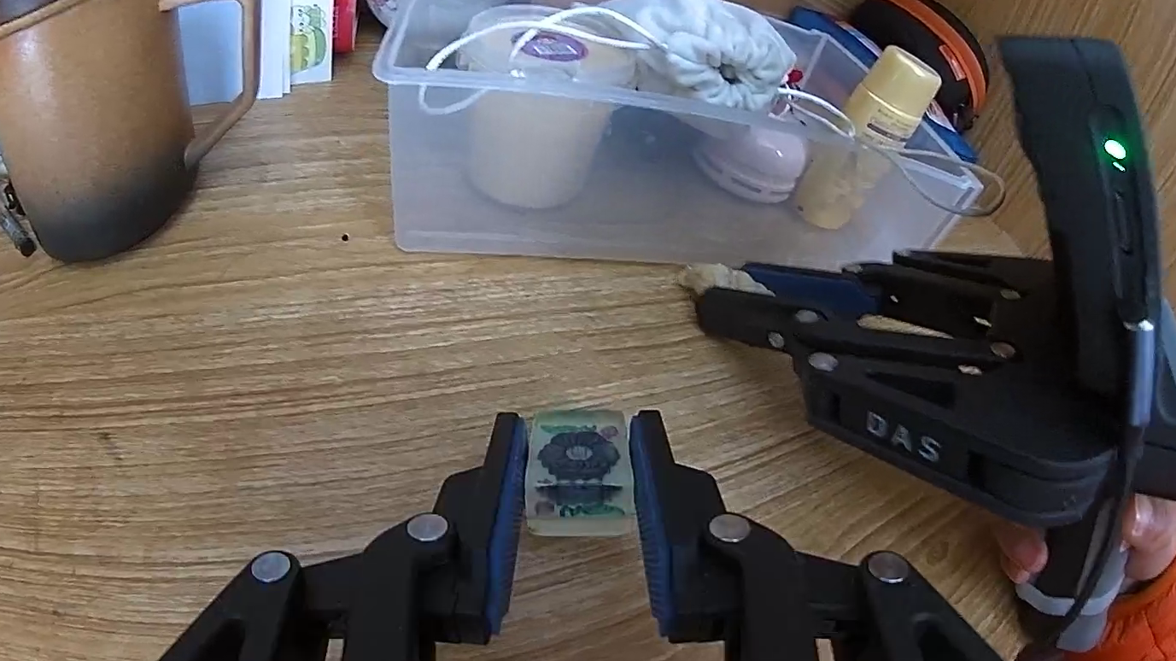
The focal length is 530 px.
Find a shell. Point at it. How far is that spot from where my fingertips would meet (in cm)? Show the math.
Where the fingertips would meet: at (580, 433), depth: about 13.1 cm
Shell: at (710, 277), depth: about 20.0 cm
Forward = object depth - fingertip depth = 20.0 - 13.1 = 6.9 cm
Right of the fingertips: about 5.0 cm
Down from the fingertips: about -4.2 cm
Total distance = sqrt(forward^2 + right^2 + down^2) = sqrt(6.9^2 + 5.0^2 + (-4.2)^2) = 9.5 cm
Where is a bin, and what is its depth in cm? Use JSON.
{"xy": [582, 222], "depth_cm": 18.6}
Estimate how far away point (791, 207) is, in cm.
19.3
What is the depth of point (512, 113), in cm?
14.3
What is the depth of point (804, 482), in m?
0.159
